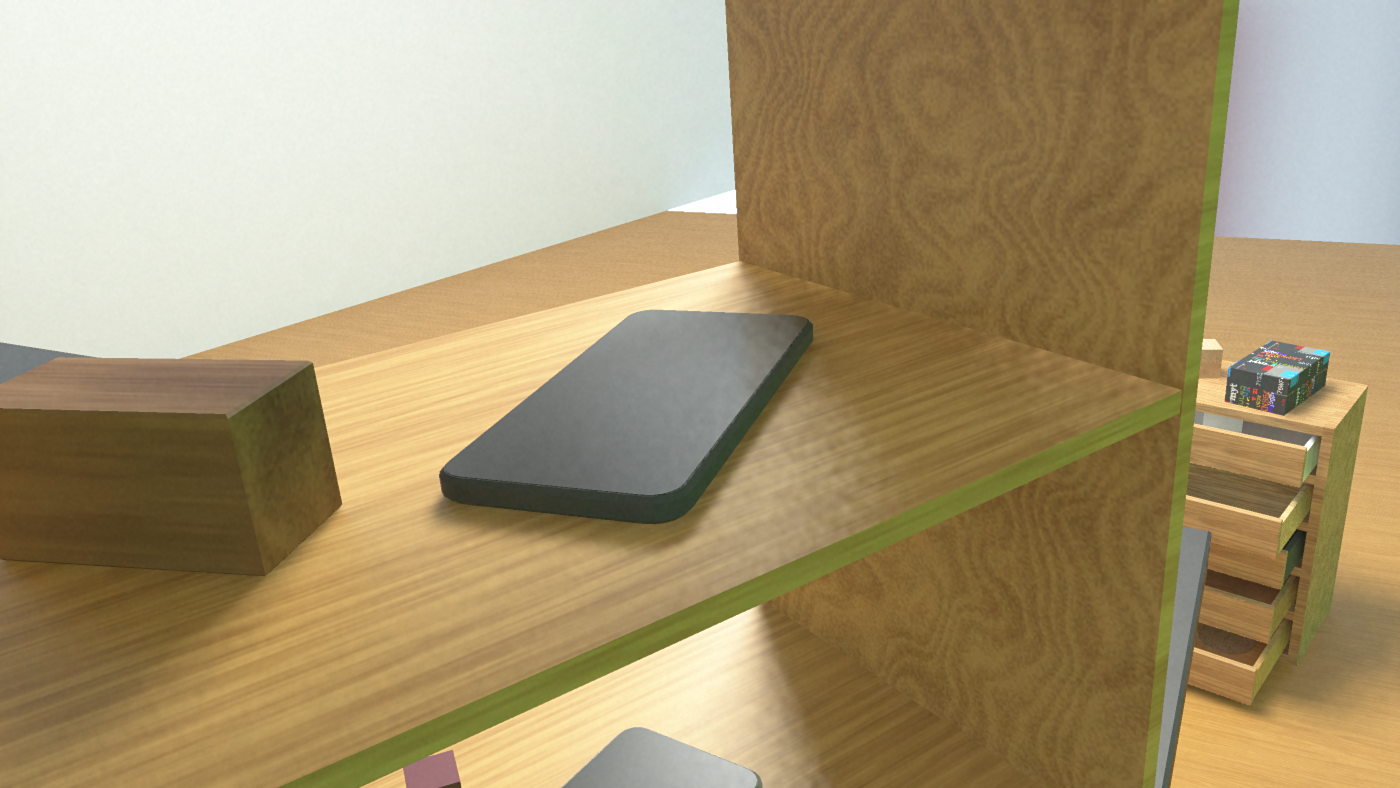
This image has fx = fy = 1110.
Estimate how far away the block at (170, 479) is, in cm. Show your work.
Real span ~ 5.5 cm
Edge pixels: (169, 569), (172, 359)
Apparent span = sqrt((172 - 169)**2 + (569 - 359)**2) = 210 px
Distance from the camera = focal length * real span / apparent span = 1110 * 5.5 / 210 = 29.1 cm
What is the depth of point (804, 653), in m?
0.537
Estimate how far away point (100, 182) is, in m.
3.446
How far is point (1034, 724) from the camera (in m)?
0.437
